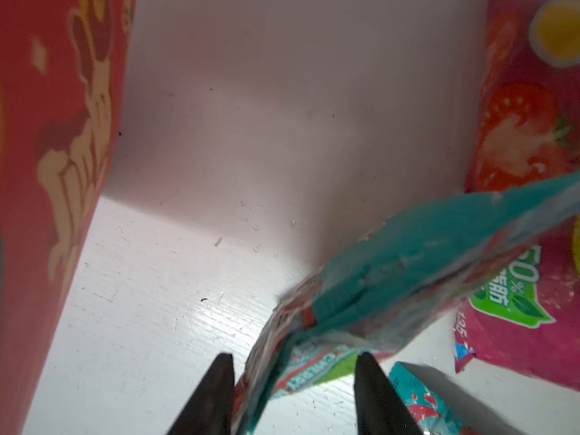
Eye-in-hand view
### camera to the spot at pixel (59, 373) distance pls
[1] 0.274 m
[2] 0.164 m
[1] 0.274 m

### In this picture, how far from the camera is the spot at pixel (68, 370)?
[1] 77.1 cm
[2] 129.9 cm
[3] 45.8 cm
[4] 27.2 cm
[4] 27.2 cm

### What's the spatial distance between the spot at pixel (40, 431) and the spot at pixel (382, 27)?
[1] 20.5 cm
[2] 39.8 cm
[2] 39.8 cm

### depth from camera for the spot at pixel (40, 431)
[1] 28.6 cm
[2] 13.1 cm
[1] 28.6 cm

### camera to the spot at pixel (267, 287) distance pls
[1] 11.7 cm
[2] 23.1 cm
[2] 23.1 cm

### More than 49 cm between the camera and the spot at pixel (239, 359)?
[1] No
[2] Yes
[1] No

